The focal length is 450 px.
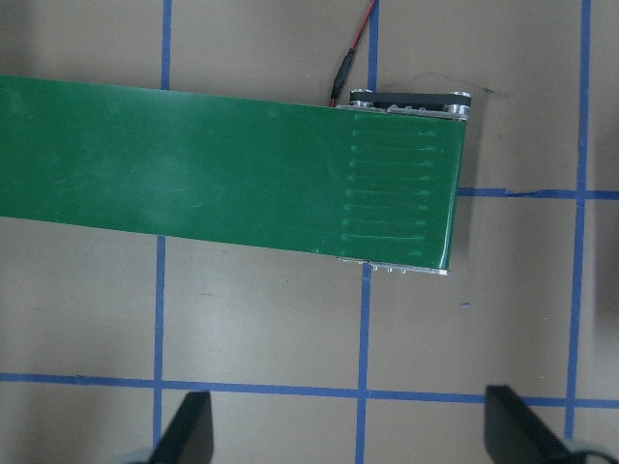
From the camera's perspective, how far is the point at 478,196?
52.0cm

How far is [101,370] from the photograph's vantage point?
0.547 metres

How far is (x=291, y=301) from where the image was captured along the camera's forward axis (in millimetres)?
533

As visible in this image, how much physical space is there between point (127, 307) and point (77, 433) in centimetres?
17.2

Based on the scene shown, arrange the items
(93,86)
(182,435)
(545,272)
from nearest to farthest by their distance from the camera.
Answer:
1. (182,435)
2. (93,86)
3. (545,272)

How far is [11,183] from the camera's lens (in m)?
0.467

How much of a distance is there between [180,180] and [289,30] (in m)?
0.222

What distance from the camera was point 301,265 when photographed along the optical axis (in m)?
0.531

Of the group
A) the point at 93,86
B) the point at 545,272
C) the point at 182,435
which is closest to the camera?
the point at 182,435

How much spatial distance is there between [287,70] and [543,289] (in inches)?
15.50

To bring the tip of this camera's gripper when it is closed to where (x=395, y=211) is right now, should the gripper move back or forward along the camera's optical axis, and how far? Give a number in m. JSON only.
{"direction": "forward", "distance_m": 0.293}

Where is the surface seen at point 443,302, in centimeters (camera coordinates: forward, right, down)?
(52.5, 15.1, 8.6)

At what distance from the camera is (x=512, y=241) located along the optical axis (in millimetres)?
520

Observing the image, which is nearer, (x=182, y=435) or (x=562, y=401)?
(x=182, y=435)

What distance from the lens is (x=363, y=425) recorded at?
0.535m

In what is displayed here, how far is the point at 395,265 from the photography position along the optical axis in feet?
1.510

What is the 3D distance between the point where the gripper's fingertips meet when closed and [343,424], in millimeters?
416

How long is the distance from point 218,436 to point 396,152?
39.7 cm

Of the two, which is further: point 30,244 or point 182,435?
point 30,244

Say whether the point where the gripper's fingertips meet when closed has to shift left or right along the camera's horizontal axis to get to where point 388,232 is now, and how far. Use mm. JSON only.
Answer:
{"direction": "right", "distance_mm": 63}

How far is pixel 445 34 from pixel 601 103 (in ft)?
0.641

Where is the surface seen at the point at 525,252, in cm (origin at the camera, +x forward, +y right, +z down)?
(52.0, 24.5, 2.8)

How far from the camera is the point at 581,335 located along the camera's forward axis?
20.47 inches

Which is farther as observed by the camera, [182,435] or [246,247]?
[246,247]

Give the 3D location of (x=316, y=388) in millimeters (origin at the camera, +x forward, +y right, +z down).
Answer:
(535, 2, 191)

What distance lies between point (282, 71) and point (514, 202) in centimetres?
31.0

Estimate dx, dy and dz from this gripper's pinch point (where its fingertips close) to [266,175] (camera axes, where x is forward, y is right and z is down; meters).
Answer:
(0.299, -0.061, -0.115)
